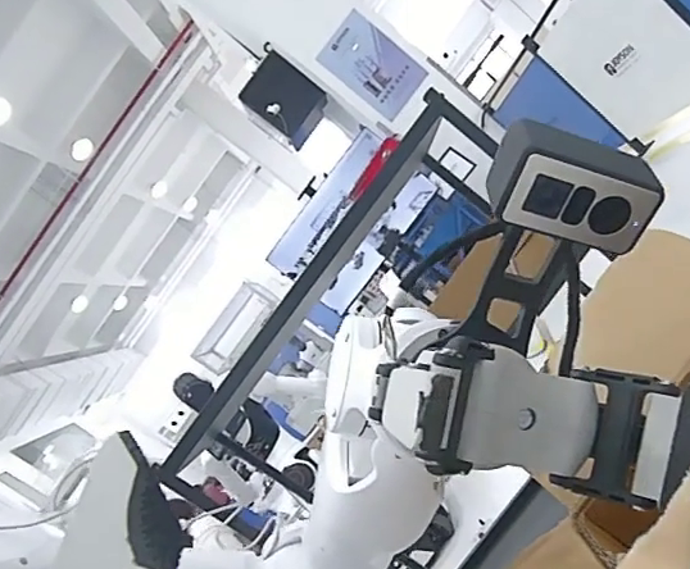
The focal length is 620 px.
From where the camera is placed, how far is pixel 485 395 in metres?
0.225

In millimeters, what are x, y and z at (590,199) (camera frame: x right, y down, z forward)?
(100, -34, 246)

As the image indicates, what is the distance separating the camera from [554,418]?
22.5 cm

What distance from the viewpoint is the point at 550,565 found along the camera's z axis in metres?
0.388

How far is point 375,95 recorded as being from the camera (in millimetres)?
4497

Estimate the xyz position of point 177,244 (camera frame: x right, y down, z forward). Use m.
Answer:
(-1.589, -0.321, 6.567)

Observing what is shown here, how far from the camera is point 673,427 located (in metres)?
0.204

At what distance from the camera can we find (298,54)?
4.543 meters

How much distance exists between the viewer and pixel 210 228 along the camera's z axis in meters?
6.445

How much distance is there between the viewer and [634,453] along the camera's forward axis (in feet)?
0.702

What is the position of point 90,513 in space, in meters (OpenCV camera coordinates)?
(-0.040, 0.037, 0.103)

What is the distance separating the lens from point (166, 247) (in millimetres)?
6612
